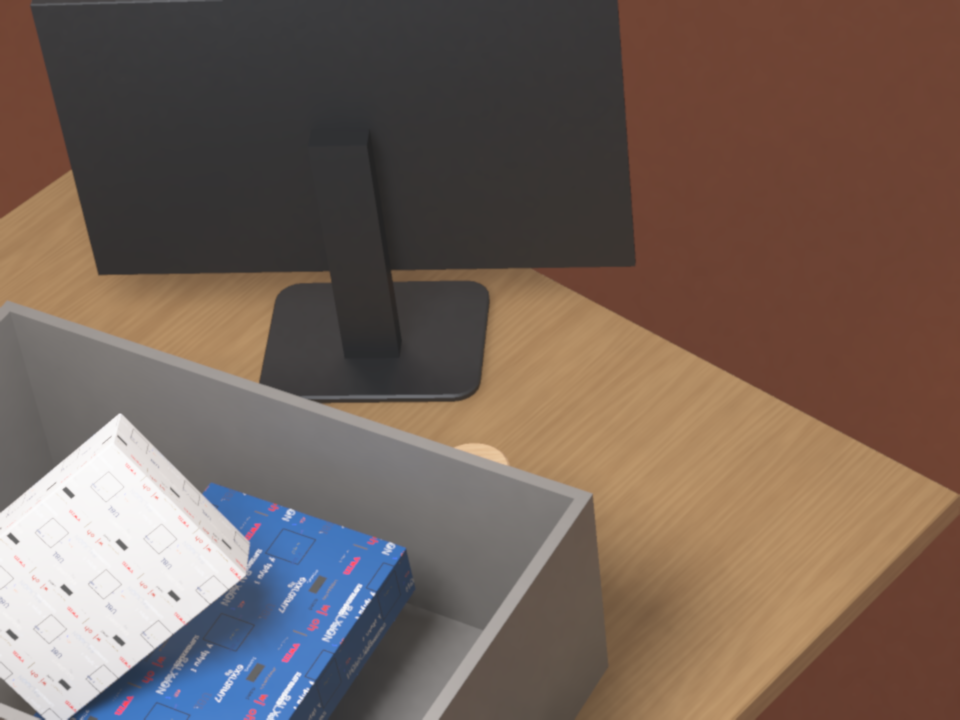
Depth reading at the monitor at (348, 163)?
about 2.48 m

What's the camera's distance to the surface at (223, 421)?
about 2.38 m

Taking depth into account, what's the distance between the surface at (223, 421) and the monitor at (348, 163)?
about 0.28 m

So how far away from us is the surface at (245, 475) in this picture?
about 2.42 m

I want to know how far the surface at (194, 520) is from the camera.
about 2.14 m

